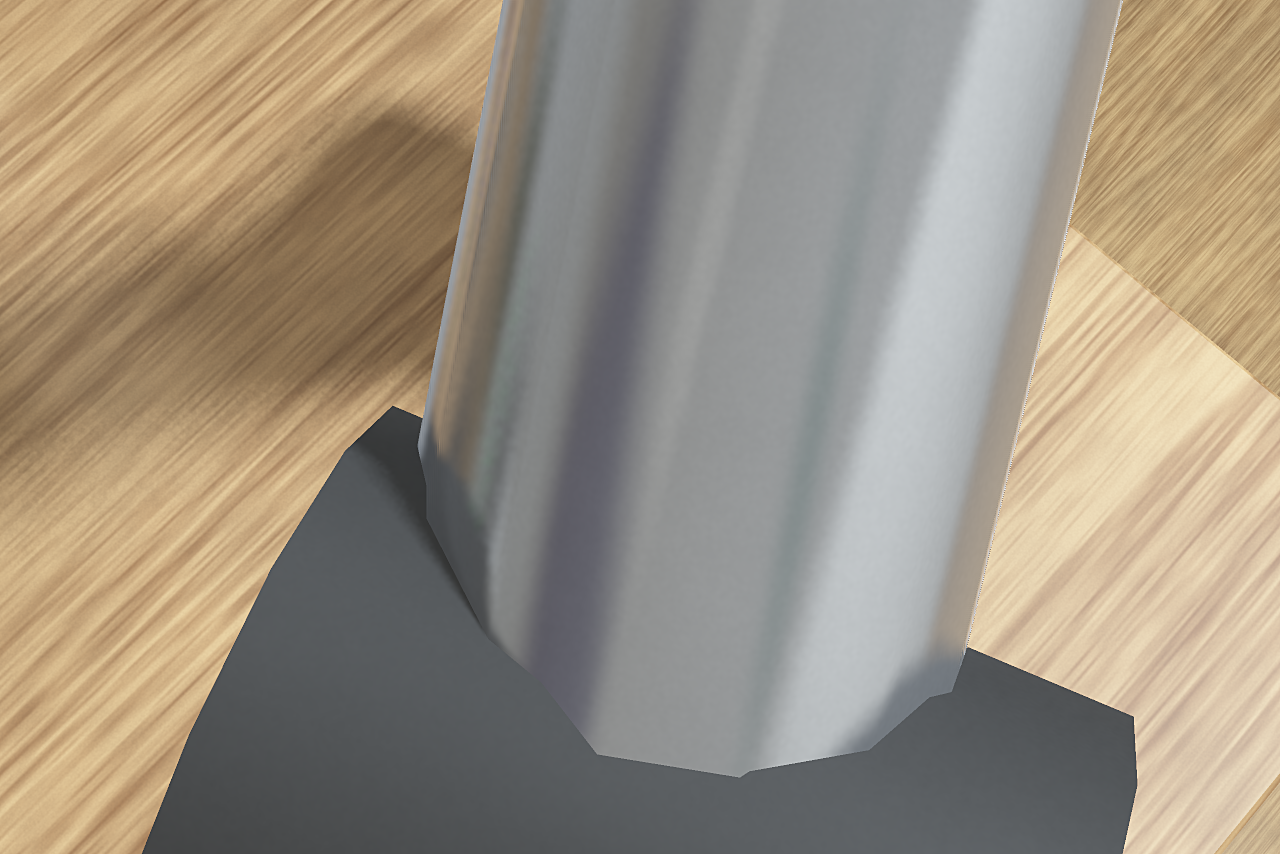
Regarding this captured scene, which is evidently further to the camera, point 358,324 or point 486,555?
point 358,324

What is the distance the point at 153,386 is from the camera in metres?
0.748

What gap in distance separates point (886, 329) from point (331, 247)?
1.844ft

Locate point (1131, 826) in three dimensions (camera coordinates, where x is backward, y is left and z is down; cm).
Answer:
(-72.6, -14.9, 12.1)

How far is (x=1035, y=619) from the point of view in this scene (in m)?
0.745

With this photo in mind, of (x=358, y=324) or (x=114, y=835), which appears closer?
(x=114, y=835)

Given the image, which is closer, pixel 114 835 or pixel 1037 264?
pixel 1037 264

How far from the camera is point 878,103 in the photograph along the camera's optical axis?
216 millimetres

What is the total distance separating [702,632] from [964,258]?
0.043 meters

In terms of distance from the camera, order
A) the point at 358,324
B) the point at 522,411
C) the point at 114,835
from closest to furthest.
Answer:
the point at 522,411 → the point at 114,835 → the point at 358,324

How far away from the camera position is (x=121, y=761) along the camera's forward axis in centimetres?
70.9

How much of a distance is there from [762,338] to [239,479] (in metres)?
0.538

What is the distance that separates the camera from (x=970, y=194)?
0.729 ft

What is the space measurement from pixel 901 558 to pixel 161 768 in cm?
51.5

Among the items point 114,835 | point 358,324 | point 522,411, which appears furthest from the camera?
point 358,324

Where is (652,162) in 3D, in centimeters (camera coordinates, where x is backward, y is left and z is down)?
(-22.0, -0.1, -2.4)

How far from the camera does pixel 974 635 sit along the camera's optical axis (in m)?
0.742

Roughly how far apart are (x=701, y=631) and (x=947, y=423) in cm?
3.1

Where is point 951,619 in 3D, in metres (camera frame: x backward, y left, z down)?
(-0.240, -0.031, 0.019)

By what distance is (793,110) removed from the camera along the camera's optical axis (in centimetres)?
21.6

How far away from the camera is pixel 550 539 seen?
0.749 ft

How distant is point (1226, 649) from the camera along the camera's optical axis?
2.450 feet

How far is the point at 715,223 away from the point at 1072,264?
0.586 metres
